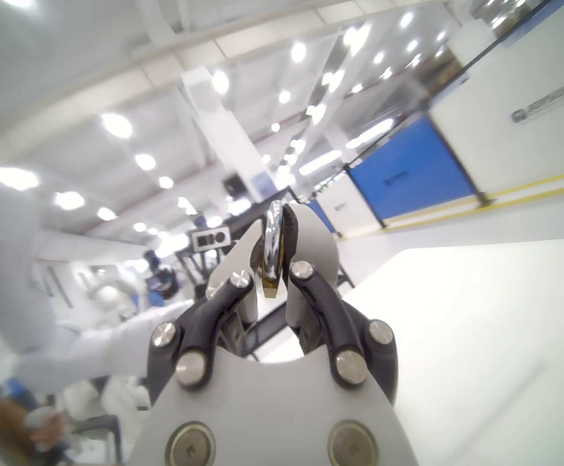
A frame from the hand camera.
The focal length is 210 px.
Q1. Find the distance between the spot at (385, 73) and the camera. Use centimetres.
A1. 476.4

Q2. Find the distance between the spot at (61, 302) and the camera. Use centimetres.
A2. 394.2

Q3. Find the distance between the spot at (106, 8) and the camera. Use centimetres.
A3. 196.3

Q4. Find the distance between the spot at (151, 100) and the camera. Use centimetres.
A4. 292.7

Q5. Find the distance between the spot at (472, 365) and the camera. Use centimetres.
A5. 24.0

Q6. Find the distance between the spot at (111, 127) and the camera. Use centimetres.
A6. 295.1

